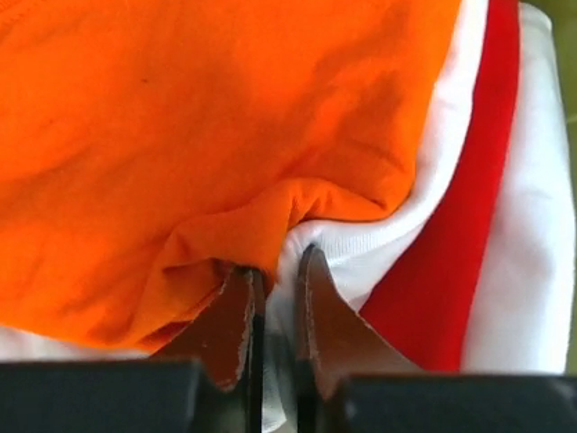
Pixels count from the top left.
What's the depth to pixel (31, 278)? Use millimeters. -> Somewhere near 148 millimeters.
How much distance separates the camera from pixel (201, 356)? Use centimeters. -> It's roughly 8.0 centimeters from the lens.
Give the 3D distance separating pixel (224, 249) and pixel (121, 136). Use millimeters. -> Around 53 millimeters.
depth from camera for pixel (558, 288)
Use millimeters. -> 168 millimeters, roughly.
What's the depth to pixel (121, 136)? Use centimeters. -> Depth: 16.2 centimeters.
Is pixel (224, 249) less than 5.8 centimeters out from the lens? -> No.
